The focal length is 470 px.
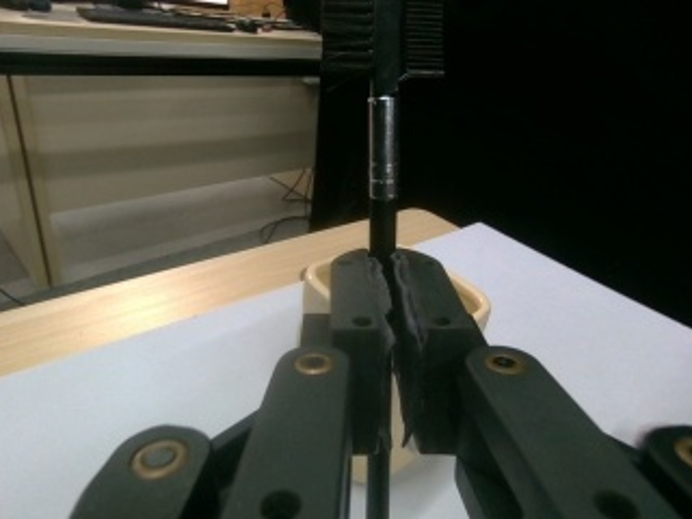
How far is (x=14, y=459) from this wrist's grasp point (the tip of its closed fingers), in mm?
248

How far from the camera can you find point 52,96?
1.178 metres

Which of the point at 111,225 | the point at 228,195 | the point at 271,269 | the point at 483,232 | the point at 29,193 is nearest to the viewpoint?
the point at 271,269

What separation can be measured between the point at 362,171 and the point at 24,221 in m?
0.956

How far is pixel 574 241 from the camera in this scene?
36.33 inches

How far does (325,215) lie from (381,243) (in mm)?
1505

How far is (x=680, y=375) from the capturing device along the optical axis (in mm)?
403

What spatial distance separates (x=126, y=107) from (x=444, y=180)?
0.910 meters

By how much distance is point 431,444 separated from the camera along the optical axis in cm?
8.2

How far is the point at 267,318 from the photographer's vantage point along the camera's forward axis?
0.381 metres

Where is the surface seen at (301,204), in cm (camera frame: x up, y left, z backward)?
(25.6, 20.7, -217.5)

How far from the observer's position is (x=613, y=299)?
1.634 feet

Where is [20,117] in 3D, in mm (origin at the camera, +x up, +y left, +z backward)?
(353, 809, -1144)

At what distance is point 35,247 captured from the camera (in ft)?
4.295

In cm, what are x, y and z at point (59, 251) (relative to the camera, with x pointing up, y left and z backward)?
(2.5, 93.0, -149.9)

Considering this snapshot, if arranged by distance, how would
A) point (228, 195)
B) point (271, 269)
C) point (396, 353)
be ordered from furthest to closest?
point (228, 195)
point (271, 269)
point (396, 353)

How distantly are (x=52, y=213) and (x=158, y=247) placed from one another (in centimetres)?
38.9

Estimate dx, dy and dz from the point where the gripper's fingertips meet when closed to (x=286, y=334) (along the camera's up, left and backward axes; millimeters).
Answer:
(-51, 55, -255)

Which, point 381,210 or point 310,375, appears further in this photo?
point 381,210

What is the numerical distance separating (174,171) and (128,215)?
31.7 cm

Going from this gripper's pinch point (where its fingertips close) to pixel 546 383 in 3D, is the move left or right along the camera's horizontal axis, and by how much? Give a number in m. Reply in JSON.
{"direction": "right", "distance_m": 0.021}

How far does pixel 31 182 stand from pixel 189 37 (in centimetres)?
57.9

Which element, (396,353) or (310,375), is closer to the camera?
(310,375)

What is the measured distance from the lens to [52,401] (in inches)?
11.04

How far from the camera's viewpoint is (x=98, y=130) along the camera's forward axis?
4.233 feet

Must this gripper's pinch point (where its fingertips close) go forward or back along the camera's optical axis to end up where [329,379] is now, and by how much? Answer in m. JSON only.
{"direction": "back", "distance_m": 0.047}

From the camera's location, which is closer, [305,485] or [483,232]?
[305,485]
